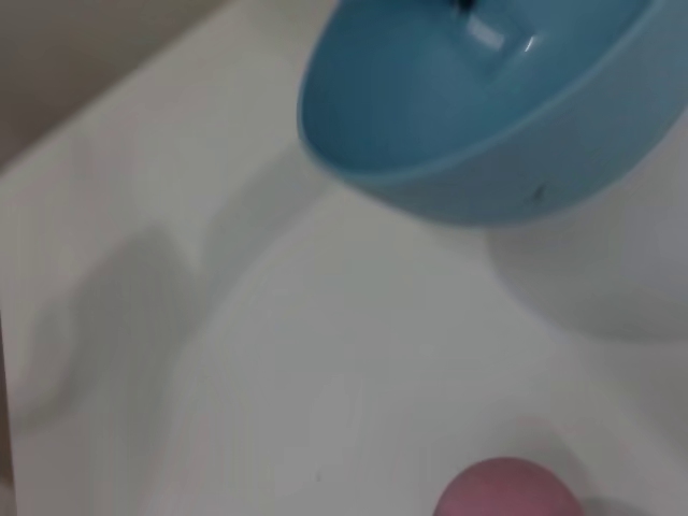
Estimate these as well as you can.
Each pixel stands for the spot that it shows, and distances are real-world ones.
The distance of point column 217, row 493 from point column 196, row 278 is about 5 inches.
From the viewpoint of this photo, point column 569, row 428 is 10 inches away.
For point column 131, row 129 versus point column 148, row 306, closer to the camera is point column 148, row 306.
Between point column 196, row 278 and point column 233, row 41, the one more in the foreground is point column 196, row 278.
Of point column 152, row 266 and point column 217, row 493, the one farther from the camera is point column 152, row 266.
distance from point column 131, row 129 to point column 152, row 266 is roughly 6 inches
